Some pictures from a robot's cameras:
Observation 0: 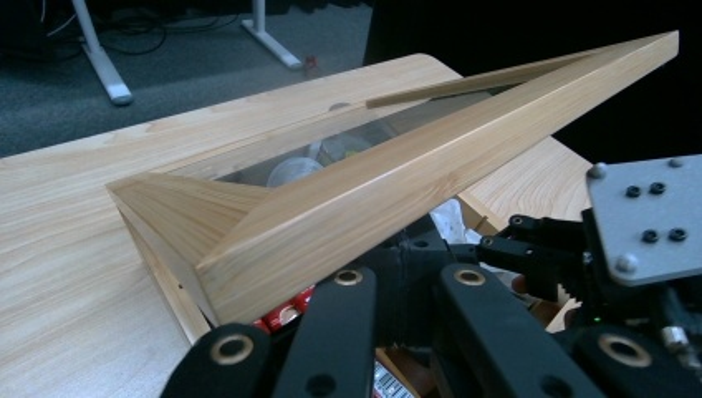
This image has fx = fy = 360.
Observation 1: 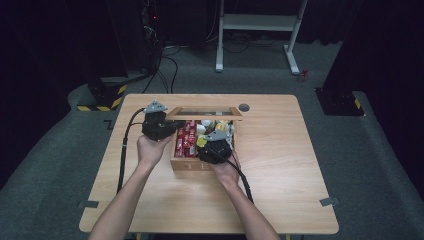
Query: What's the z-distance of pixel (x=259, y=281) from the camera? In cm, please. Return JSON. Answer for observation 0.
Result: {"result_cm": 6.5}
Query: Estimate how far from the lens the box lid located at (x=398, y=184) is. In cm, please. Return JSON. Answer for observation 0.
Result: {"result_cm": 8.0}
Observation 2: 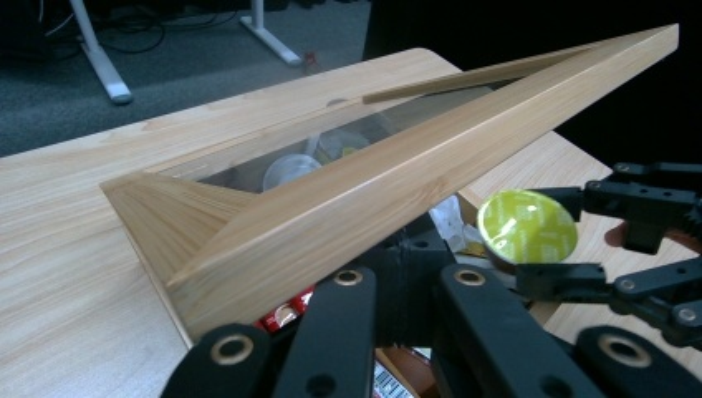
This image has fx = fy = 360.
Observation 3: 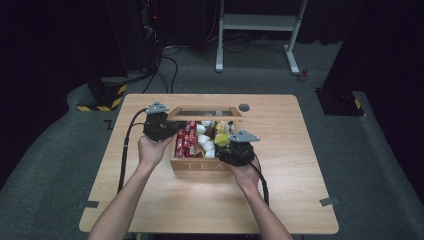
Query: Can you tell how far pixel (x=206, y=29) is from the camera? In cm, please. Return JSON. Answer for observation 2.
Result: {"result_cm": 180.4}
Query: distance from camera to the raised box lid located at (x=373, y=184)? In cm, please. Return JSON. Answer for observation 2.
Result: {"result_cm": 7.7}
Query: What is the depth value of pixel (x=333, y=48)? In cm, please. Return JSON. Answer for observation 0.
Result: {"result_cm": 198.5}
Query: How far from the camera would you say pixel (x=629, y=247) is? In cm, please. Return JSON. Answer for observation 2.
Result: {"result_cm": 22.4}
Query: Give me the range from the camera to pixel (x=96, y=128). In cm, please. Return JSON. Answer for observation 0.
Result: {"result_cm": 123.7}
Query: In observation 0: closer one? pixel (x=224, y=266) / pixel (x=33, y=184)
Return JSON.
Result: {"result": "pixel (x=224, y=266)"}
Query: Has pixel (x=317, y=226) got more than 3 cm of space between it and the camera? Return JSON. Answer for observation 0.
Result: {"result": true}
